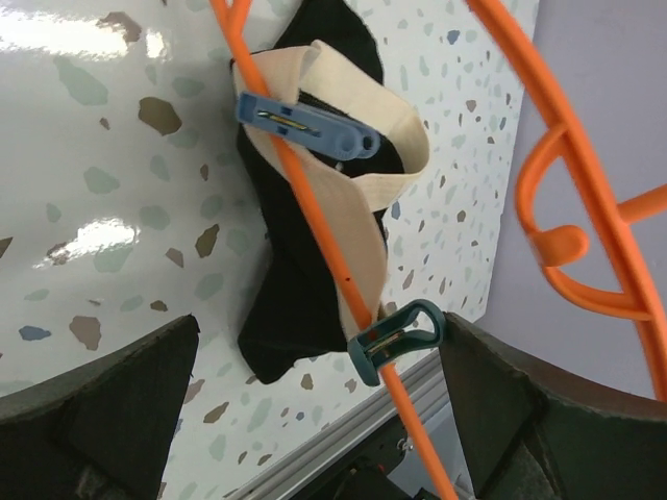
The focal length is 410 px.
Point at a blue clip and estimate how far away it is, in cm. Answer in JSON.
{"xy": [307, 125], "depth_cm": 14.4}
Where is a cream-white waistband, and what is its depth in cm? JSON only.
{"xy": [365, 203], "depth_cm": 16.5}
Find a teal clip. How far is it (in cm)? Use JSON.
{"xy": [396, 331], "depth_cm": 14.8}
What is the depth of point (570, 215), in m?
0.48
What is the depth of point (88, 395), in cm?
8.2
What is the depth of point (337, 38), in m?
0.24
